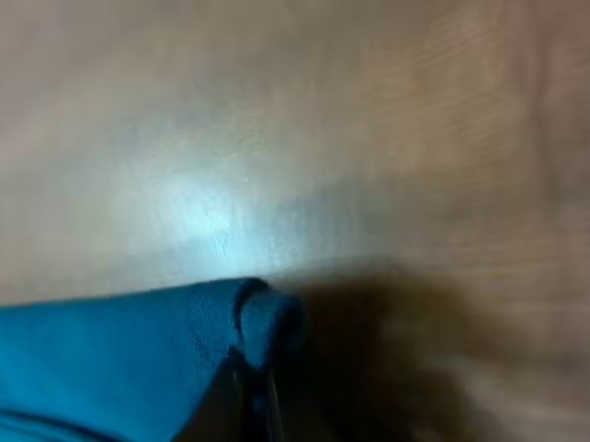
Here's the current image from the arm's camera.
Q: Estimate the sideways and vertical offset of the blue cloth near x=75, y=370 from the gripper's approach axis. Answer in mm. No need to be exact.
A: Left 79 mm; down 54 mm
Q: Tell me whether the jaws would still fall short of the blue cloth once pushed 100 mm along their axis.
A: Nope
